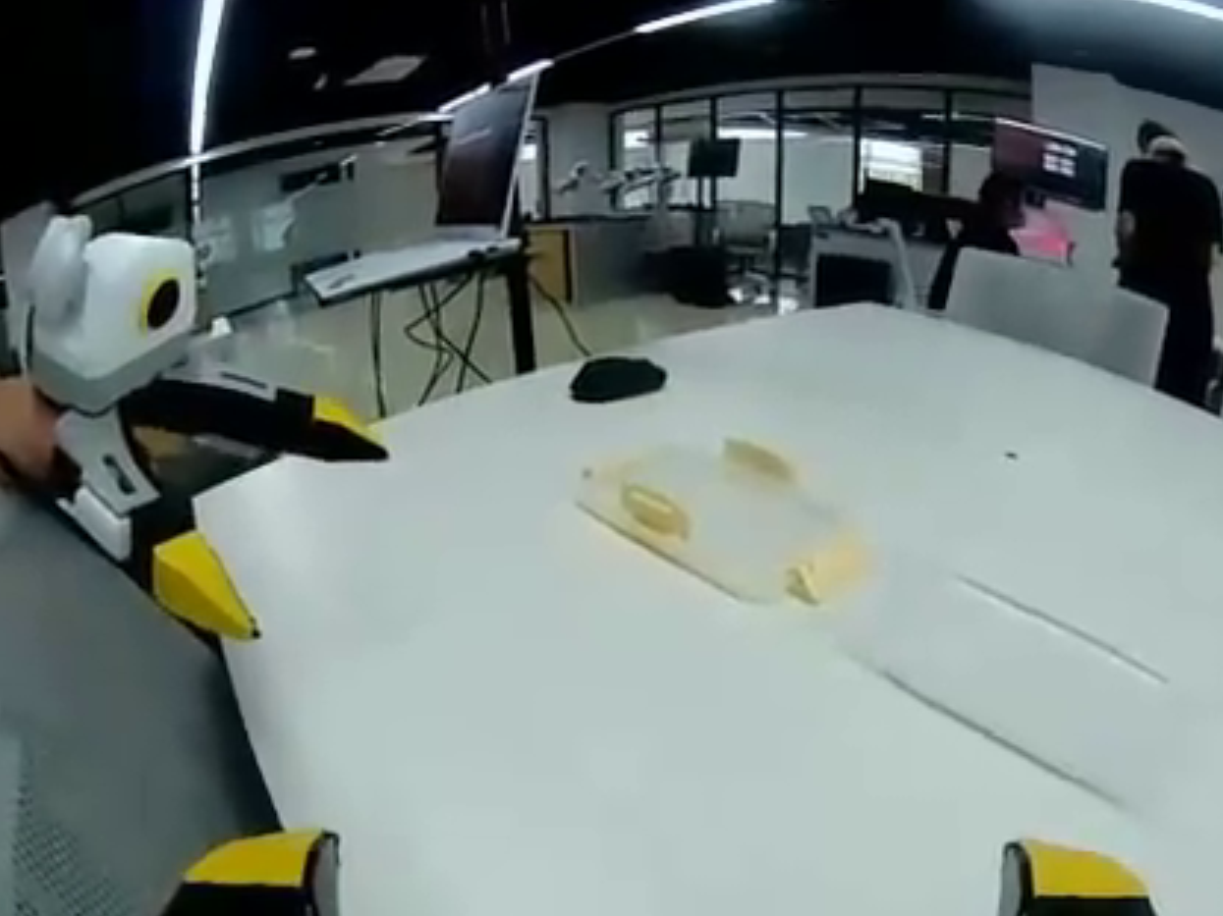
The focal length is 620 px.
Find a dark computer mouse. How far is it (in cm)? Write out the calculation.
Pixel: (611, 378)
Edges: (573, 379), (664, 379)
Apparent size = 664 - 573 = 91 px
Actual size ≈ 9.5 cm
Depth = focal length * actual size / apparent size = 620 * 9.5 / 91 = 64.7 cm
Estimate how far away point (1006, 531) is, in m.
0.391
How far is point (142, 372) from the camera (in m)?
0.197
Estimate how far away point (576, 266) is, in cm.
471.7
